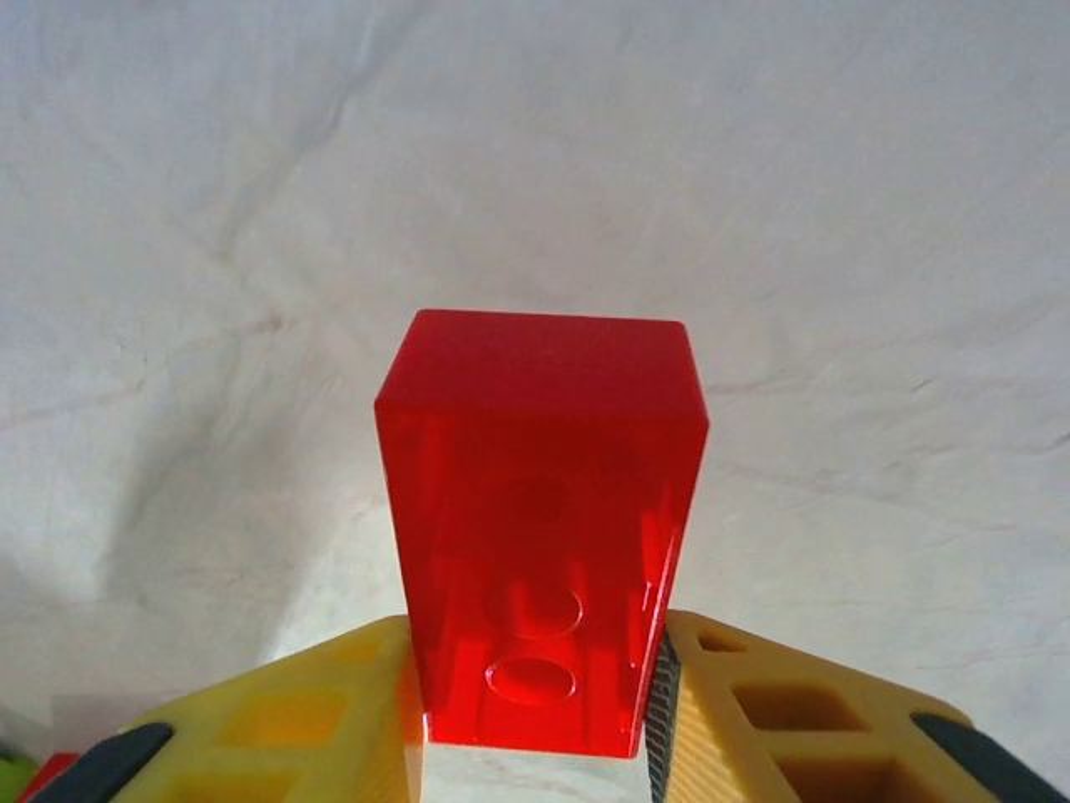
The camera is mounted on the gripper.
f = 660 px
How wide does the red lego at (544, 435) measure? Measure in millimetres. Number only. 31
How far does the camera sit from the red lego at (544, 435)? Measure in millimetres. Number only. 65
